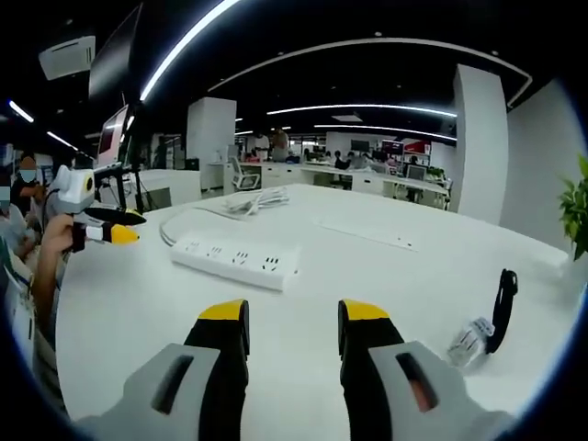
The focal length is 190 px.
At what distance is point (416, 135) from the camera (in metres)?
4.071

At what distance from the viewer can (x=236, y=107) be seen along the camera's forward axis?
4554 mm

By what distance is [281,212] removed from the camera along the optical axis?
1.854 feet

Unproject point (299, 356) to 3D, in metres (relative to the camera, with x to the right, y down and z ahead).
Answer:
(0.006, 0.124, 0.142)

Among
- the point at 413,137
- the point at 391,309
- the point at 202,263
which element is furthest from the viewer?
the point at 413,137

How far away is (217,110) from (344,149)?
356.1 centimetres

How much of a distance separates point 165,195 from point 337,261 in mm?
2020

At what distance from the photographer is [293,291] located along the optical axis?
23.5 cm

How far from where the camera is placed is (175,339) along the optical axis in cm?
13.9

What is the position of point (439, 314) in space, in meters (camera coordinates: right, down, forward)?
(0.183, 0.120, 0.169)

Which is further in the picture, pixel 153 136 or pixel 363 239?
pixel 153 136

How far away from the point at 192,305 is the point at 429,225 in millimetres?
631

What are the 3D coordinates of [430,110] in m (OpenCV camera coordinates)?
(3.016, -2.380, 2.964)

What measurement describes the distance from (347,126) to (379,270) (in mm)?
5440

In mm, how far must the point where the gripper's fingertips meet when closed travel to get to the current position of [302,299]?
102

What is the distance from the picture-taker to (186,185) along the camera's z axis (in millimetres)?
1867

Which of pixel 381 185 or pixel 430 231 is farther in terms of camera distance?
pixel 381 185

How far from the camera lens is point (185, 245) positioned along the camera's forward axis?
0.910 feet

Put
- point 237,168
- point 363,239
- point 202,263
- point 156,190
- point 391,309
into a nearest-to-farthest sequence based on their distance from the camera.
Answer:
point 391,309 → point 202,263 → point 363,239 → point 156,190 → point 237,168

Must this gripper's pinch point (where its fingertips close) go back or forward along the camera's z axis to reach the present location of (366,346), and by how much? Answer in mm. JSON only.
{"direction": "back", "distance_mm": 64}

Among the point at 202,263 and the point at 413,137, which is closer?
the point at 202,263

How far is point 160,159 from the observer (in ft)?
13.665

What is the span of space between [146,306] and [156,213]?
0.446 meters

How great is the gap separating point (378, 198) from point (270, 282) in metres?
0.758

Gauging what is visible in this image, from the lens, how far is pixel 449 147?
11.878 ft

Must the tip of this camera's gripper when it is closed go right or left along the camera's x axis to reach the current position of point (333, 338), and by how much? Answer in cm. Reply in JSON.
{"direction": "right", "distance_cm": 2.8}

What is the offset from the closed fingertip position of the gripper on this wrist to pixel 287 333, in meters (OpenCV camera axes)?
(-0.017, 0.059, 0.042)
